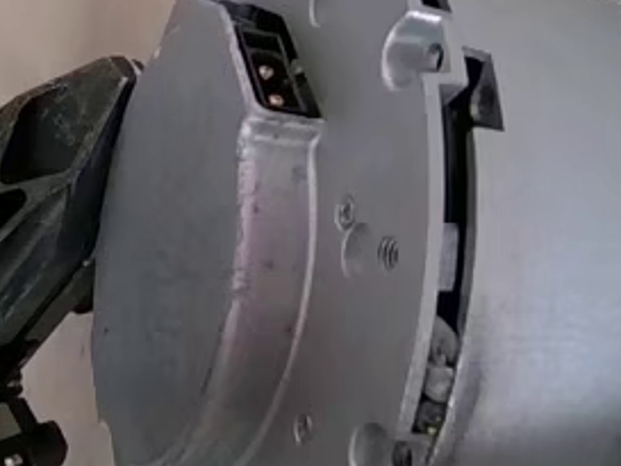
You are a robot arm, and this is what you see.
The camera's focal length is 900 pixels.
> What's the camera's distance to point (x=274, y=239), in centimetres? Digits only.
8.7
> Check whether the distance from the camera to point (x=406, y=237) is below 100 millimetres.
yes
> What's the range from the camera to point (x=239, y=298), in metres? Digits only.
0.087
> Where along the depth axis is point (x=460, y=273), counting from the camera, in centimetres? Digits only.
7.3
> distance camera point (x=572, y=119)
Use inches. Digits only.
3.1
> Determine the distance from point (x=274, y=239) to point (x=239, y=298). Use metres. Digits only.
0.007
